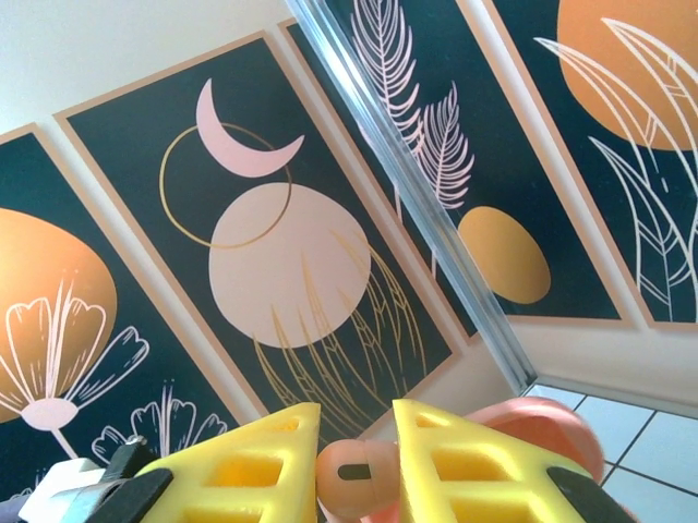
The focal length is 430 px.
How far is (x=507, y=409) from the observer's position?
0.091 m

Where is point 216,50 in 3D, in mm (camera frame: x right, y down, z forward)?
(-198, -322, 639)

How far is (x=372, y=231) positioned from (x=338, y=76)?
0.854 ft

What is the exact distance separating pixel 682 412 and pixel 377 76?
24.41 inches

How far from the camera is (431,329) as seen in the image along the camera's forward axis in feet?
2.446

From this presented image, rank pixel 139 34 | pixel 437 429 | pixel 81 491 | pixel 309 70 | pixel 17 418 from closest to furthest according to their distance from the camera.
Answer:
pixel 437 429, pixel 81 491, pixel 17 418, pixel 139 34, pixel 309 70

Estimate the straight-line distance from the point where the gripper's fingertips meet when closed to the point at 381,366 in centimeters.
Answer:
62.8

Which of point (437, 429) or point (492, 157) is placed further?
point (492, 157)

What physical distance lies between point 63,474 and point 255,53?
66.3 centimetres

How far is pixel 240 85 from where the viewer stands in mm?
649

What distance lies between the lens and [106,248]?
0.566 m

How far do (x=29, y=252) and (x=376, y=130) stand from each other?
523 millimetres

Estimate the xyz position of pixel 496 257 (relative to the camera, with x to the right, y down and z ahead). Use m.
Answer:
(0.240, -0.014, 0.696)

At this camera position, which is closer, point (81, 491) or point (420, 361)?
point (81, 491)

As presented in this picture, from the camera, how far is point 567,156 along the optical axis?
49.4cm

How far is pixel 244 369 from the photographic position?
62.5 centimetres

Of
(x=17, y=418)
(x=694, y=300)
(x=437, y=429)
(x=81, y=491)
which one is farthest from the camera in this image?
(x=17, y=418)

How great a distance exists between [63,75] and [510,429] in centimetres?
68.3

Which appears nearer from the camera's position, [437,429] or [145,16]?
[437,429]

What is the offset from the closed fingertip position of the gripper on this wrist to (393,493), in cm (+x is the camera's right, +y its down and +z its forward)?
(0.7, 1.0, -0.9)

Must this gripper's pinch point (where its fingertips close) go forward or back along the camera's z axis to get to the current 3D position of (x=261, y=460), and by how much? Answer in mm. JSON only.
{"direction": "back", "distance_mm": 23}

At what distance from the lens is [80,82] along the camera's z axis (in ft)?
1.855

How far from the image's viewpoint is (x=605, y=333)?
0.599 metres

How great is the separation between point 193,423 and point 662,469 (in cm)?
57.7

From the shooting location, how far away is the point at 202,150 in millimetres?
622

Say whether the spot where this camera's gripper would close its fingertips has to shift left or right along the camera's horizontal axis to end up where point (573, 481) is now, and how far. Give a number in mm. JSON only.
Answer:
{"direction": "right", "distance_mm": 29}

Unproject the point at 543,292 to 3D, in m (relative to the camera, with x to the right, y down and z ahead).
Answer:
(0.297, 0.040, 0.653)
